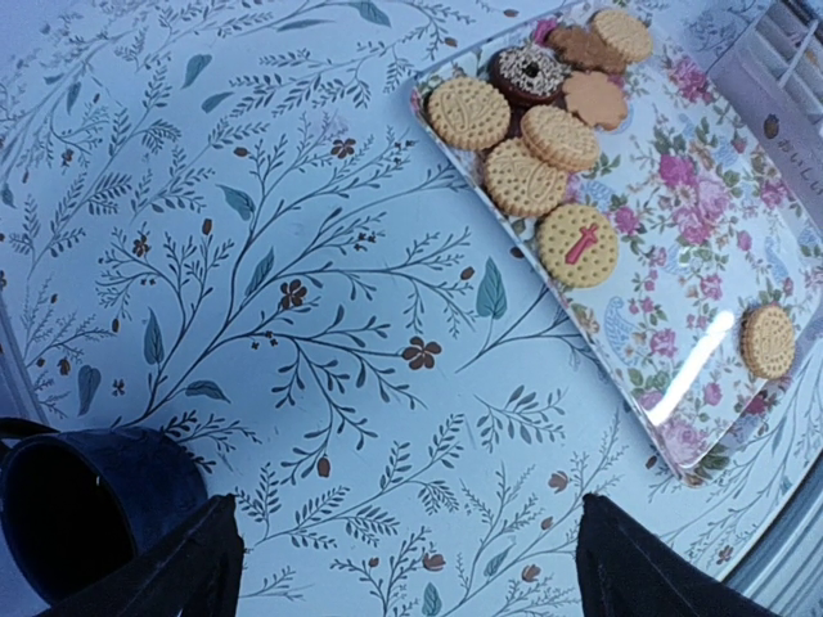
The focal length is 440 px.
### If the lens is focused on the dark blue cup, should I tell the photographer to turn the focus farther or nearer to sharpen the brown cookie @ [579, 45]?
farther

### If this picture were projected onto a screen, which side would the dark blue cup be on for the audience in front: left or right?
left

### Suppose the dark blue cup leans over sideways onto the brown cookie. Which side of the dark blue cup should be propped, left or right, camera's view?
right

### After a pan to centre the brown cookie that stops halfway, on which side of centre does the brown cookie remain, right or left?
right

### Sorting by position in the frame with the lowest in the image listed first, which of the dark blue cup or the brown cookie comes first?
the dark blue cup

